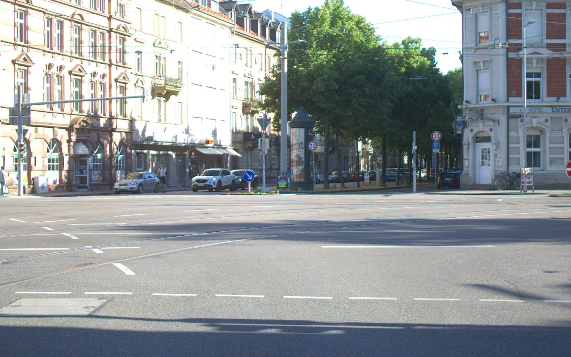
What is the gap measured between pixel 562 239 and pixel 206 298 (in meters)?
9.99

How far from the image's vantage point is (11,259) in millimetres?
14704

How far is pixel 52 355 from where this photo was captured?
7.68 metres

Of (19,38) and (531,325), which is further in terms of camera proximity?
(19,38)

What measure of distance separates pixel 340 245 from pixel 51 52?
164 ft

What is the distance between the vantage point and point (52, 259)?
574 inches

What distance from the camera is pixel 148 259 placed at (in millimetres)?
14823

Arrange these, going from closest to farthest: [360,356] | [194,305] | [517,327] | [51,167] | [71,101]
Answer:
[360,356] < [517,327] < [194,305] < [71,101] < [51,167]

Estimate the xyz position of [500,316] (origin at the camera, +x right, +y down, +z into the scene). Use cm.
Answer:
(210, 137, 988)

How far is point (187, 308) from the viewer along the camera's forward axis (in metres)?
9.97

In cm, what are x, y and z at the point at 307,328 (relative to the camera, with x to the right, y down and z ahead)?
(21, 134, 897)

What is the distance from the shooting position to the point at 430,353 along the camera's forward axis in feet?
26.3

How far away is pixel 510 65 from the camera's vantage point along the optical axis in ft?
189

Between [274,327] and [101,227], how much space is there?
42.5ft

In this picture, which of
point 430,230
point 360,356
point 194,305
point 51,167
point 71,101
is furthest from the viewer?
point 51,167

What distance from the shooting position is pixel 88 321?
9.01 metres

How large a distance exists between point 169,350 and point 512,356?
2695mm

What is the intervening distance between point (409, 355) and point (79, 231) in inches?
516

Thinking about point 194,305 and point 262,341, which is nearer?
point 262,341

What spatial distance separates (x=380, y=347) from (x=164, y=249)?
8.37m

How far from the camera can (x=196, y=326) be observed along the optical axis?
8.96 m

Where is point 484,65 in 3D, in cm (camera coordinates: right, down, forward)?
(1163, -627, 5910)

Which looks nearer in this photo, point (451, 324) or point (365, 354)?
point (365, 354)
